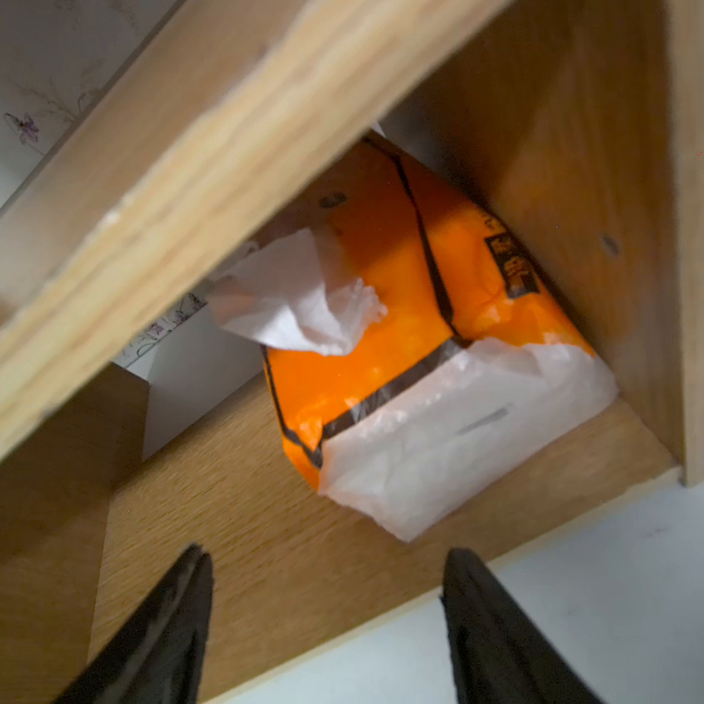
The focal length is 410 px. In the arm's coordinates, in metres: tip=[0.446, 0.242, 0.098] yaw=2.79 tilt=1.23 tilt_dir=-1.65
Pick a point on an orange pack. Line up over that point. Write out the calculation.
Orange pack: at (446, 270)
Going straight down, the gripper lands at: (462, 617)
Gap right in the picture ~ 0.043 m (as if seen from straight overhead; perspective puts the point's pixel left of the landing spot)
Gap up in the picture ~ 0.071 m
Picture right, in the arm's axes = (cos(yaw), sin(yaw)) = (cos(2.79), sin(2.79)) = (-0.939, 0.344)
Picture up, in the arm's axes = (-sin(yaw), cos(yaw)) = (-0.344, -0.939)
Move = gap right * picture right + gap up * picture up = 0.043 * (-0.939, 0.344) + 0.071 * (-0.344, -0.939) = (-0.065, -0.052) m
New position = tip + move = (0.446, 0.242) + (-0.065, -0.052) = (0.381, 0.190) m
Length of the move = sqrt((-0.065)**2 + (-0.052)**2) = 0.083 m
Lined up before moving (within 0.02 m)? 0.083 >= 0.02, so no
